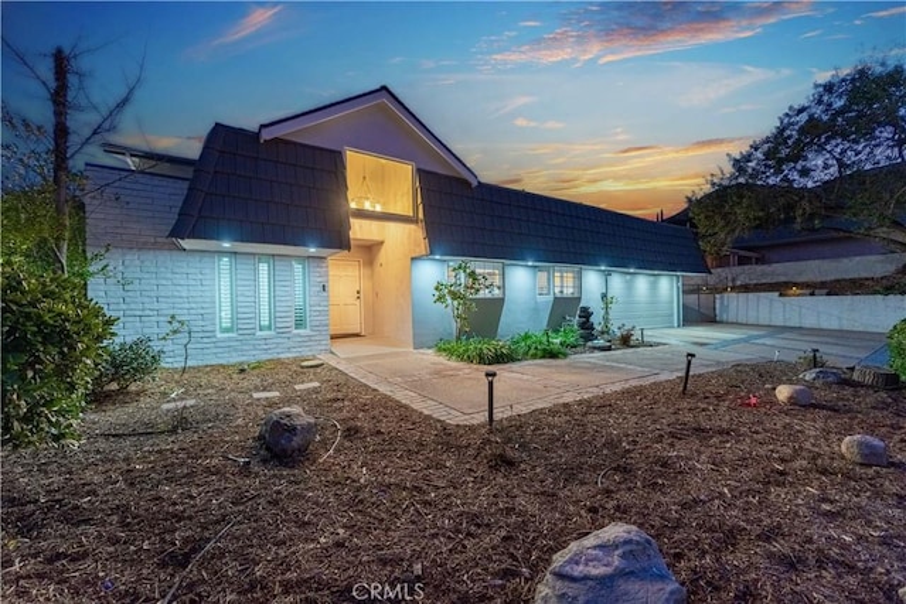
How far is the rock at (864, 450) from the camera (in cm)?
313.5
